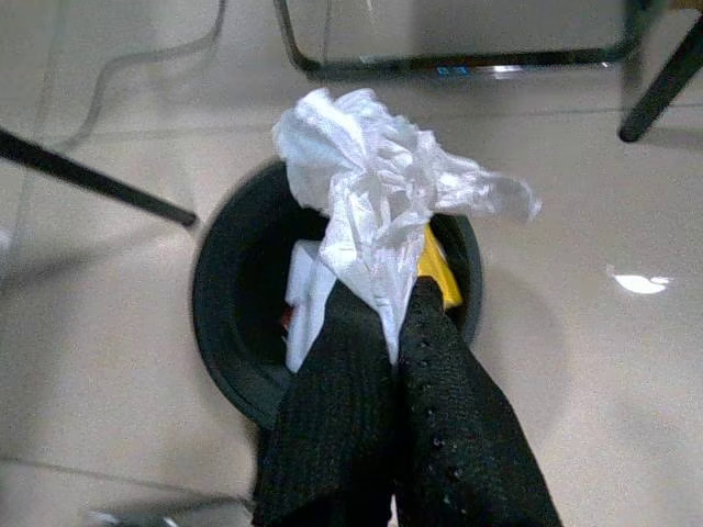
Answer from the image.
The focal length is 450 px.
Operator: Compute the depth difference, pixel (109, 466) minus pixel (581, 282). In centimeters, please. Just the number.
Robot: 10.1
Operator: Checking: how far is pixel (109, 466) from pixel (581, 282) (centimeters)? Just the number.
Robot: 73.0
Operator: Let me know the depth of pixel (635, 358). In centimeters, please. Just the number.
Robot: 53.9
Operator: Estimate the camera's range to pixel (642, 363). In centimeters, please. Just the number.
Robot: 53.7
Operator: Quick check: how far is pixel (583, 381) from pixel (591, 219) (centimeters)? Just the number.
Robot: 20.8
